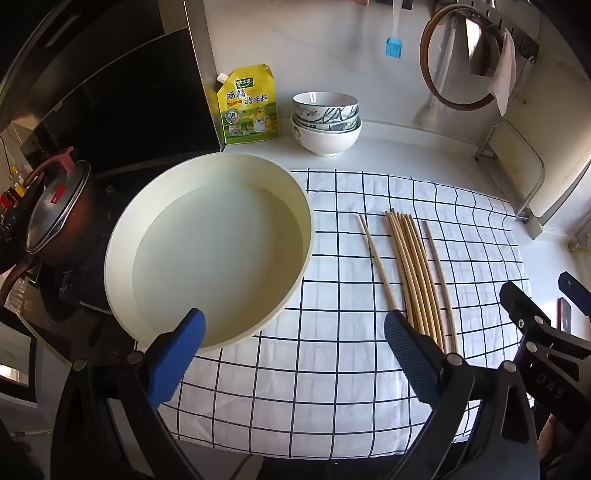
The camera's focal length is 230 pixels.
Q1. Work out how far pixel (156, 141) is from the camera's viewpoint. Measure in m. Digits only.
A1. 0.404

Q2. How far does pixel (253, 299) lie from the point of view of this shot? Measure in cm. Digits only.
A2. 25.7

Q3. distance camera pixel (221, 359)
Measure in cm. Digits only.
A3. 23.9

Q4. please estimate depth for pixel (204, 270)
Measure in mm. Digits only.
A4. 277

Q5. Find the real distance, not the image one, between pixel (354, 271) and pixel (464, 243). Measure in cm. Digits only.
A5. 21.8

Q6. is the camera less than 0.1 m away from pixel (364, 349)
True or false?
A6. False.

